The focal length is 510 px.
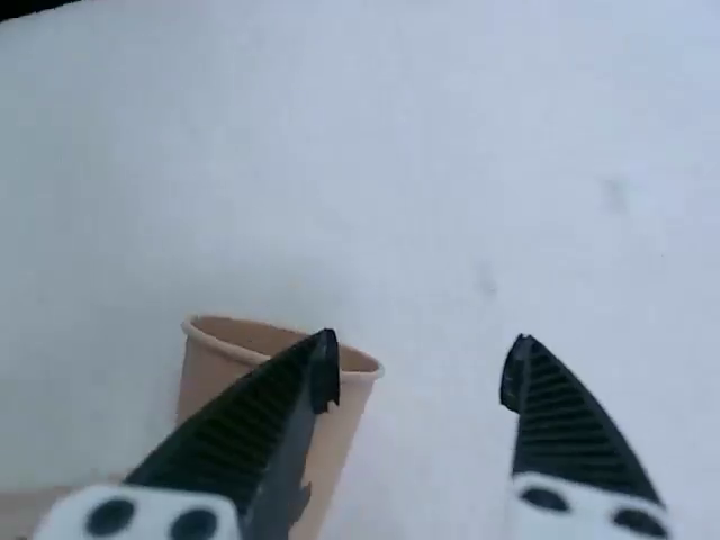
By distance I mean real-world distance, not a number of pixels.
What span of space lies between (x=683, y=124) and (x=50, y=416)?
1.037 feet

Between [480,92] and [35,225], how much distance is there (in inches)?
8.74

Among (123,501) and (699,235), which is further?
(699,235)

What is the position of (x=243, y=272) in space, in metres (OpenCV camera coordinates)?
(-0.059, 0.001, 0.236)

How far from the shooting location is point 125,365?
0.23m

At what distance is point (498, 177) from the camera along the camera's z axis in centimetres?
23.4

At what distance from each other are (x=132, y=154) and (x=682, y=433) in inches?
10.93

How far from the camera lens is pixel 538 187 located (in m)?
0.23

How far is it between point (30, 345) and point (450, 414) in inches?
7.67

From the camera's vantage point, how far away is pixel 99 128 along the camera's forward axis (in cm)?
25.0

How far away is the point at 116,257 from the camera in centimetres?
24.0

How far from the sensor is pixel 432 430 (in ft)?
0.72

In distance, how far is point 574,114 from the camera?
235 millimetres

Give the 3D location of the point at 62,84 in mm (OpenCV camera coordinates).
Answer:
(-155, -93, 254)

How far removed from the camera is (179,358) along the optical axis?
23.3 centimetres

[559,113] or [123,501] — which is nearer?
[123,501]

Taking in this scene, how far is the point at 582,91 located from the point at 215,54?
6.99 inches

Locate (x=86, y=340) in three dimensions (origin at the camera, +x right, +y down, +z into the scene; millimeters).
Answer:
(-132, 32, 235)

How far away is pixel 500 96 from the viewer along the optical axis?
239 millimetres

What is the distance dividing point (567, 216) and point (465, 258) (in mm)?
49

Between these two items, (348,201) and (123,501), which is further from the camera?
(348,201)
